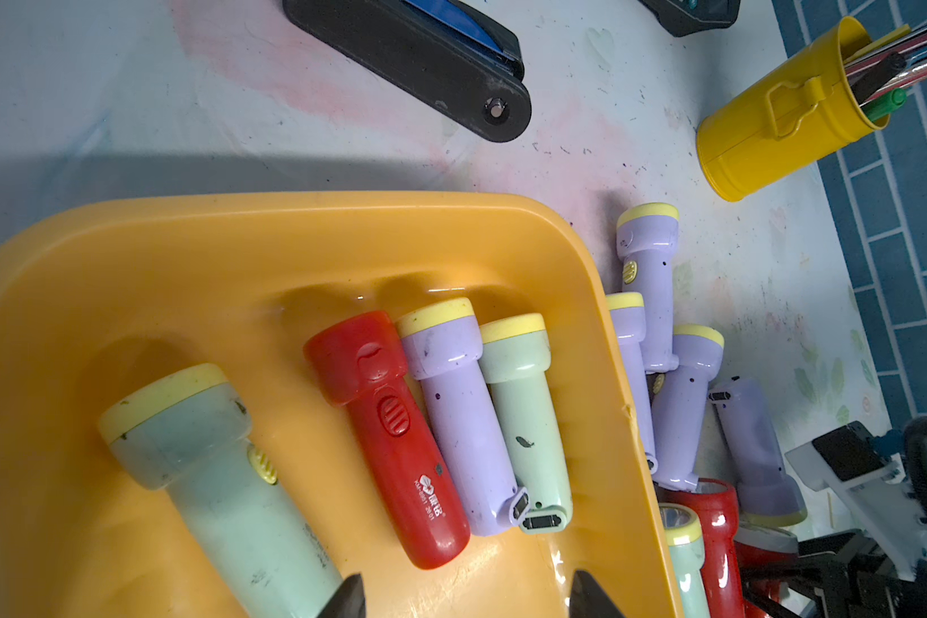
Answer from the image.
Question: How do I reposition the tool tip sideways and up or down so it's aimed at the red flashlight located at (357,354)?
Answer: Left by 5.1 centimetres, then up by 1.2 centimetres.

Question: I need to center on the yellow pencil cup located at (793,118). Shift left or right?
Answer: Right.

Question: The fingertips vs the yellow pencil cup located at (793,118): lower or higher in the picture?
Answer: Lower.

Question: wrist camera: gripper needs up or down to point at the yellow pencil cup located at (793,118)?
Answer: Up.

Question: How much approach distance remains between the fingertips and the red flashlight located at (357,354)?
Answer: Approx. 9.6 centimetres.

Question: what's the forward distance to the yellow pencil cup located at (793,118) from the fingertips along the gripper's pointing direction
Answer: Approx. 32.0 centimetres.

